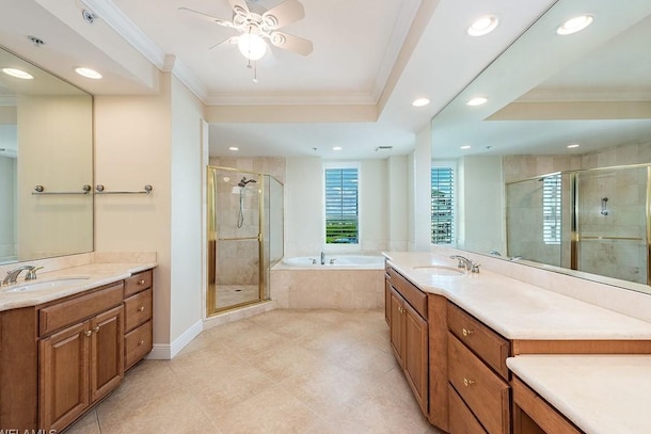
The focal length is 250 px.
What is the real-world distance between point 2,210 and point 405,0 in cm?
294

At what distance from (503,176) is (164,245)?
2.77 metres

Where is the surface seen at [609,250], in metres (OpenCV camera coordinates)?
(1.22, 0.14, 1.09)

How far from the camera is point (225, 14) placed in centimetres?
179

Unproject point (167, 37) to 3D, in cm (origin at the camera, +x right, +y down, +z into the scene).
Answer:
(-125, -141, 202)

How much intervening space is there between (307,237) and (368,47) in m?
3.17

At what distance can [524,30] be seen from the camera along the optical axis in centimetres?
146

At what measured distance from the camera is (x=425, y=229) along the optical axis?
2.99m

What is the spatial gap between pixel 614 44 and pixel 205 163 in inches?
127

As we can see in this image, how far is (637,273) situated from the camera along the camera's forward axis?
38.5 inches

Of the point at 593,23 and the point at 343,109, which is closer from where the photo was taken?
the point at 593,23

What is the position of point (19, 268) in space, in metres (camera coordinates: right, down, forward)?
(-1.99, 0.33, 1.65)

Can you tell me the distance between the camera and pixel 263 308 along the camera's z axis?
3414 mm

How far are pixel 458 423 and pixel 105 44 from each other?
3116 mm

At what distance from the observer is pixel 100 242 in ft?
7.42

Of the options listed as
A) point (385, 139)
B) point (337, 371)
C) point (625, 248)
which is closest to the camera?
point (625, 248)

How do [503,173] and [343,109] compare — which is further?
[343,109]

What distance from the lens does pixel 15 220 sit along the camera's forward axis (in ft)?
5.75

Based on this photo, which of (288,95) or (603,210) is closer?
(603,210)

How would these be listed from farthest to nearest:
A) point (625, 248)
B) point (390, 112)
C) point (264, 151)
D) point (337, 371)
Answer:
point (264, 151) → point (390, 112) → point (337, 371) → point (625, 248)

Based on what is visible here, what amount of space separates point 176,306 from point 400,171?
3.82 m

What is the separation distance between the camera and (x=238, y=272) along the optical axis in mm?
3734

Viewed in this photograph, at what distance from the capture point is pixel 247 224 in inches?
147
